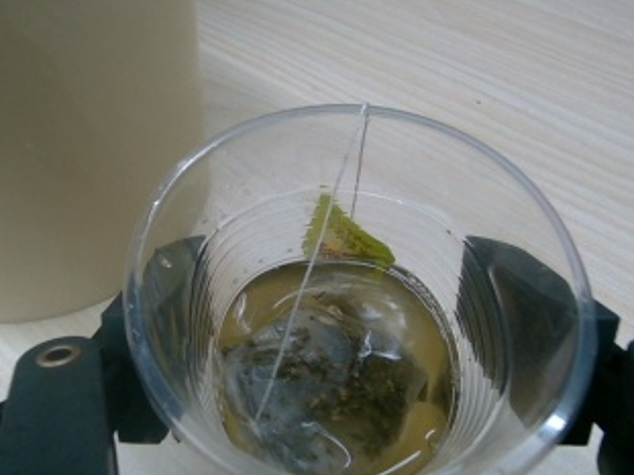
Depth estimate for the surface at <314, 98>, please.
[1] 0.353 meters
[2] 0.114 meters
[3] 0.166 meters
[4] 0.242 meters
4
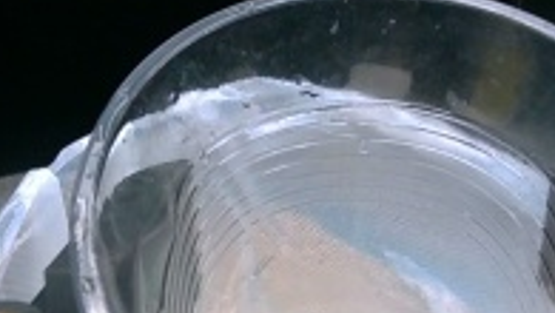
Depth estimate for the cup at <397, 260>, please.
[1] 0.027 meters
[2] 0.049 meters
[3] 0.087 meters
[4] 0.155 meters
4
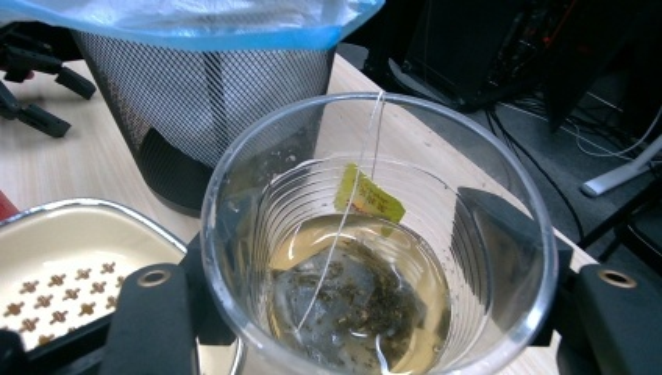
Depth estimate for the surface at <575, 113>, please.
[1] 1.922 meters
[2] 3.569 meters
1
